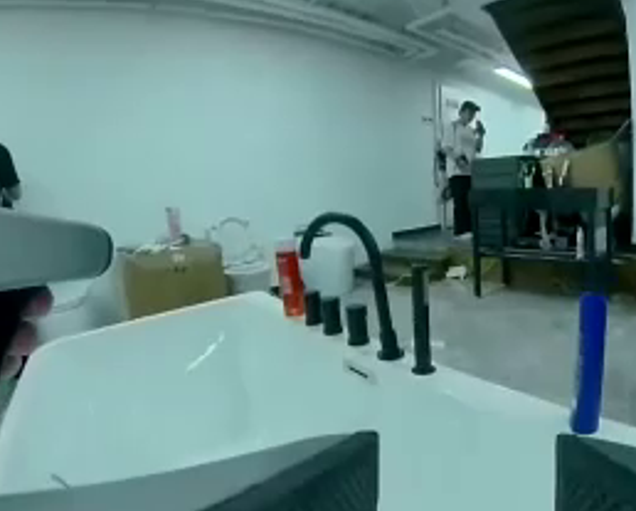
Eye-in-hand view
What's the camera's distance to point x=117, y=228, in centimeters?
300.0
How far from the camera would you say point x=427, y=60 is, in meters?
4.594
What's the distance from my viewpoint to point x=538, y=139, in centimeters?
319.3
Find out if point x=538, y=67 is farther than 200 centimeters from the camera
yep
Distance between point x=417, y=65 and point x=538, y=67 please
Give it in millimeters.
1650
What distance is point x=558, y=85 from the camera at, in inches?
137.1
